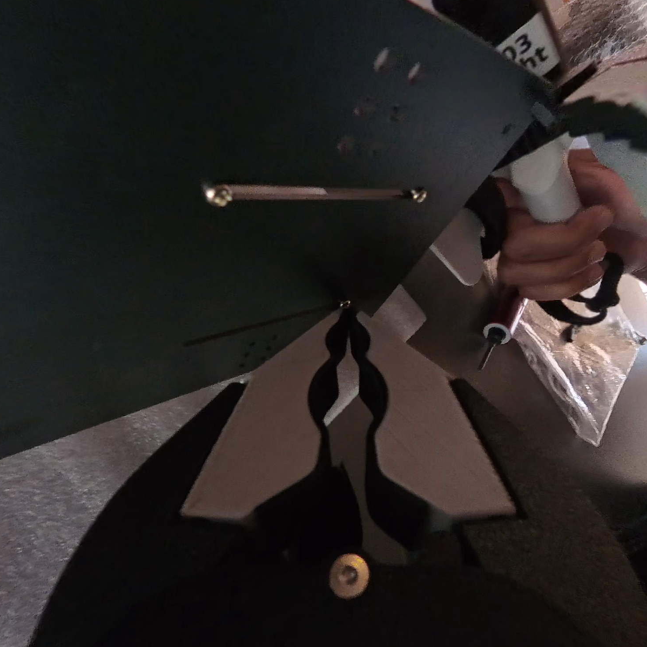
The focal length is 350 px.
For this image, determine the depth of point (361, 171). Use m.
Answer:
0.094 m
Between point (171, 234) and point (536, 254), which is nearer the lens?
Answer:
point (171, 234)
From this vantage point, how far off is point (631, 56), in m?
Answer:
0.152 m
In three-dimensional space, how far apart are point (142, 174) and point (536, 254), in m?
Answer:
0.224 m
